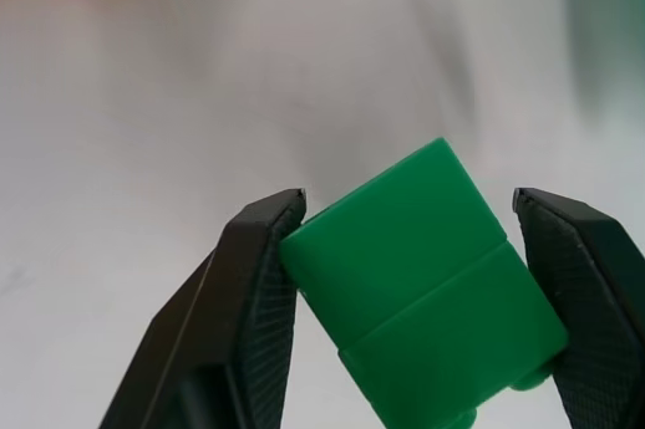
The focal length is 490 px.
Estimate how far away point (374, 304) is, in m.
0.079
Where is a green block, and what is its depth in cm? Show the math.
Location: (426, 294)
Opposite edges: (356, 191), (488, 398)
Apparent span = sqrt((488 - 356)^2 + (398 - 191)^2) = 246 px
Actual span: about 3.9 cm
Distance from the camera = focal length * actual span / apparent span = 490 * 3.9 / 246 = 7.8 cm
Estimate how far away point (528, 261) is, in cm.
9.6
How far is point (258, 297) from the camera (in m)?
0.067
